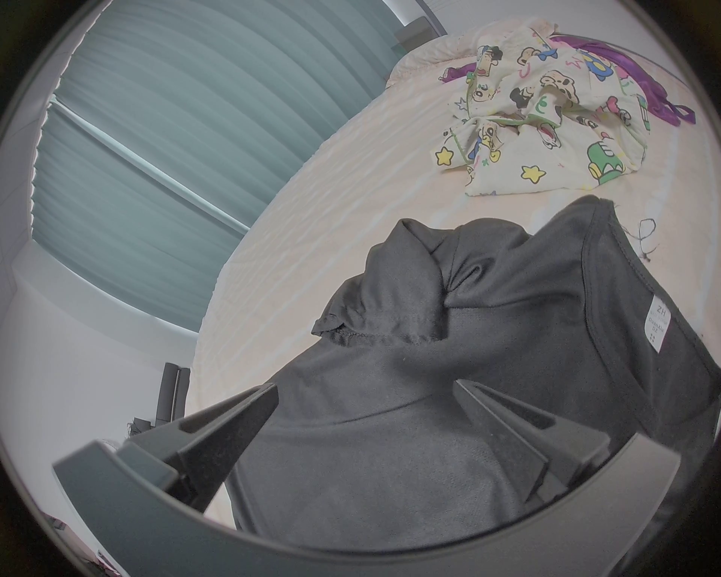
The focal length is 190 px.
How far into the scene is the point at <218, 210>, counting from the camera (inches)? No need to be exact. -> Seen from the camera, the point at <218, 210> lies at a depth of 46 inches.
whats closer to the camera the point at <304, 150> or the point at <313, 440> -> The nearer to the camera, of the point at <304, 150> and the point at <313, 440>, is the point at <313, 440>.
The point at <457, 212> or the point at <390, 124>, farther from camera? -> Of the point at <457, 212> and the point at <390, 124>, the one farther from the camera is the point at <390, 124>.
What's the distance to the point at <305, 121> from the camera position (inches)? No need to be exact. -> Looking through the camera, the point at <305, 121> is about 38 inches away.
Distance, the point at <313, 440> to the point at <505, 383> (inches)? No need to be exact. -> A straight line from the point at <313, 440> to the point at <505, 383> would be 7 inches long.
